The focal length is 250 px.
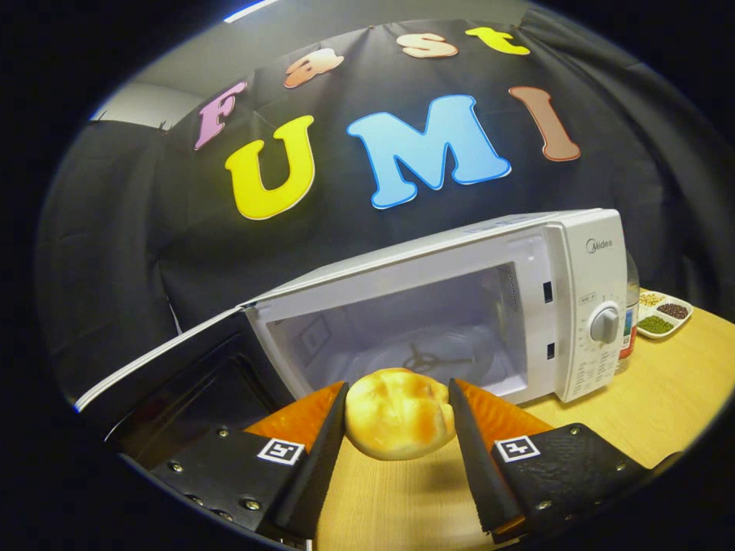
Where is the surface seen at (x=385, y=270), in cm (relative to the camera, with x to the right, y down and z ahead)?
(1.4, -0.4, 19.3)

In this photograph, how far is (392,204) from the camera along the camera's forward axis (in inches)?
20.97

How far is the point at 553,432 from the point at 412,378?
0.084 metres

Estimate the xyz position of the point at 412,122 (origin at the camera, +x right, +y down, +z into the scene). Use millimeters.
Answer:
(90, -417, 480)

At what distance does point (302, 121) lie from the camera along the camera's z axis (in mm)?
546

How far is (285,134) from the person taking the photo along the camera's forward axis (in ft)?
1.840

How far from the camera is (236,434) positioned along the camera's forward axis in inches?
2.70

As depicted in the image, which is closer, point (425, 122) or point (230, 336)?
point (230, 336)

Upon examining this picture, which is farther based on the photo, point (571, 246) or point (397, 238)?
point (397, 238)

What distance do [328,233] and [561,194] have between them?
1.903 feet

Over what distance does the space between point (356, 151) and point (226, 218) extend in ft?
1.354

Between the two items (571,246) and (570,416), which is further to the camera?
(570,416)

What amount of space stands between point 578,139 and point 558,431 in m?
0.773

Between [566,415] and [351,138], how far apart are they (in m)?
0.717

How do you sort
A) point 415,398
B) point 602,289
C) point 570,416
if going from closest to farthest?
point 415,398 < point 602,289 < point 570,416

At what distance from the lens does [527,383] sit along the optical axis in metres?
0.209

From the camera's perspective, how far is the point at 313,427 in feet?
0.295

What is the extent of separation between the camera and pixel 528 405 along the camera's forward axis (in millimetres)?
220

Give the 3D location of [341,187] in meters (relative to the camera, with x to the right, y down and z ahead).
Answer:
(-0.064, -0.235, 0.551)

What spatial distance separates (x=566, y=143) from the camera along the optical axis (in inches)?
15.85

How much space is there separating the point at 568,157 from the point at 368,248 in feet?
1.939

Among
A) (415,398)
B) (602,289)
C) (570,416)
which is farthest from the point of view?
(570,416)

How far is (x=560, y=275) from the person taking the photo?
0.162 meters
